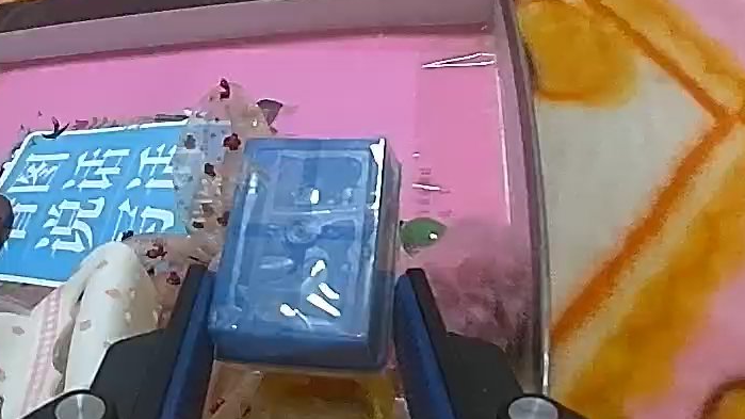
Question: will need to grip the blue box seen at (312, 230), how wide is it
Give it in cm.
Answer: 3.0 cm

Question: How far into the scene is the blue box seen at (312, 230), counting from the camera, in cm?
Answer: 11.6 cm

